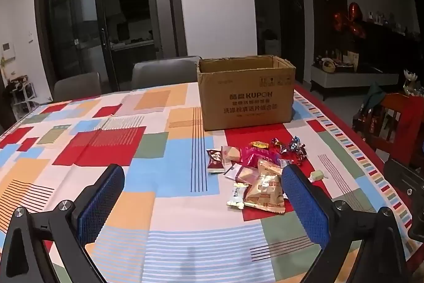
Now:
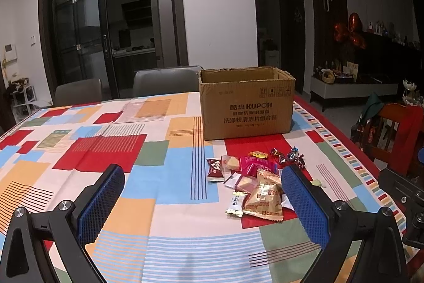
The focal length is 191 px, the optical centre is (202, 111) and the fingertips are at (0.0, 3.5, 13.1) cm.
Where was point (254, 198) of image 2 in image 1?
[255, 189]
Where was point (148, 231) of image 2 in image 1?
[149, 225]
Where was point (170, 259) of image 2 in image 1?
[171, 253]
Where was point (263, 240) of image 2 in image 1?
[265, 232]
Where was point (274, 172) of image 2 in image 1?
[275, 162]
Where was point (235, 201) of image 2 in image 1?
[236, 192]
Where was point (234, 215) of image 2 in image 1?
[235, 207]
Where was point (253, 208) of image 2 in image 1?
[255, 200]
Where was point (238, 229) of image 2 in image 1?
[239, 221]
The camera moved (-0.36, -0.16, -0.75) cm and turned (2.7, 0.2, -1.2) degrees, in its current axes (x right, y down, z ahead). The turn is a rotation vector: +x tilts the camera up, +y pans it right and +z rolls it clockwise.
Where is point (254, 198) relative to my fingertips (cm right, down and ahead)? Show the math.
In image 1: (255, 189)
Lens distortion: too large to triangulate
Estimated depth ≈ 26.9 cm
Right of the camera ≈ 8.2 cm
Down from the camera ≈ 13.7 cm
From the fingertips = (right, down, depth) - fingertips = (8.2, 13.7, 26.9) - (0.0, 3.5, 13.1) = (8.2, 10.2, 13.8) cm
Between the fingers? no
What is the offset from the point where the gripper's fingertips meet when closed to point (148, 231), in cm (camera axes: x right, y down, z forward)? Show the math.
In image 1: (149, 225)
Lens distortion: too large to triangulate
Estimated depth ≈ 24.6 cm
Right of the camera ≈ -8.4 cm
Down from the camera ≈ 18.8 cm
From the fingertips = (right, down, depth) - fingertips = (-8.4, 18.8, 24.6) - (0.0, 3.5, 13.1) = (-8.4, 15.3, 11.5) cm
Between the fingers? no
